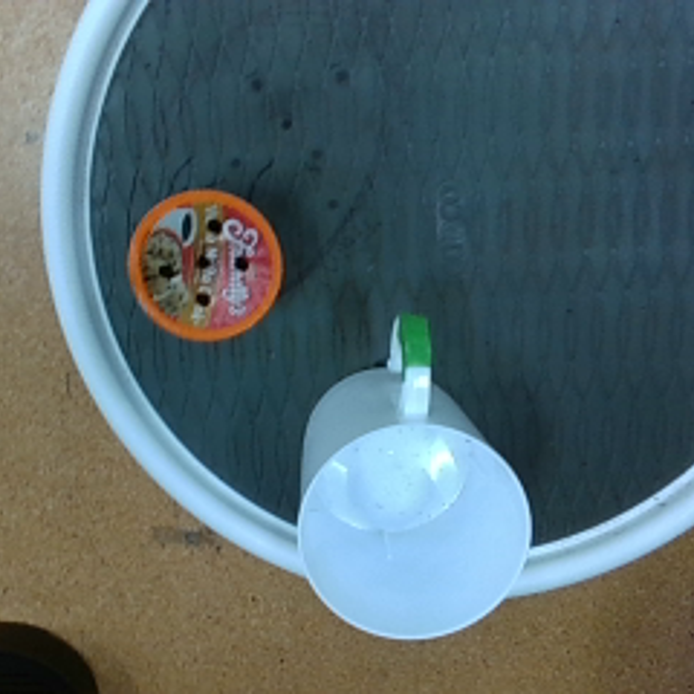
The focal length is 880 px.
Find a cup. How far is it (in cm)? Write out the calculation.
Pixel: (414, 521)
Endpoints: (332, 389), (467, 622)
Span in the image = √((467 - 332)² + (622 - 389)²) = 269 px
True span ≈ 9.9 cm
Depth = focal length · true span / span in the image = 880 · 9.9 / 269 = 32.4 cm
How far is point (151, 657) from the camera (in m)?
0.59
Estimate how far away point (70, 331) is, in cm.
33.0
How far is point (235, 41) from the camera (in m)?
0.31
